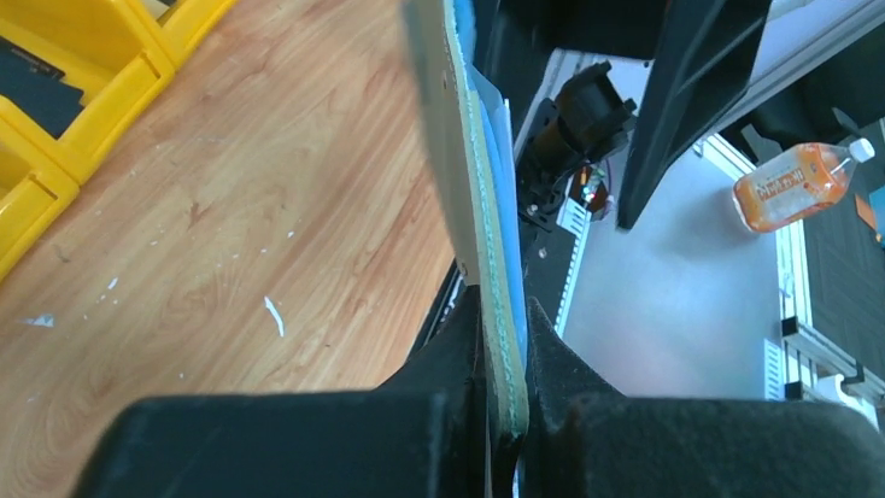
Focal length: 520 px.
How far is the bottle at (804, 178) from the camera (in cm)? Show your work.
Real size ≈ 10.2 cm
Edge pixels: (791, 149), (819, 210)
Apparent size = √((819 − 791)² + (210 − 149)²) = 67 px
Distance = focal length × real size / apparent size = 520 × 10.2 / 67 = 79.2 cm
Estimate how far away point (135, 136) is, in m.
0.400
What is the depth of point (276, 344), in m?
0.394
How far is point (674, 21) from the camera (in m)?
0.128
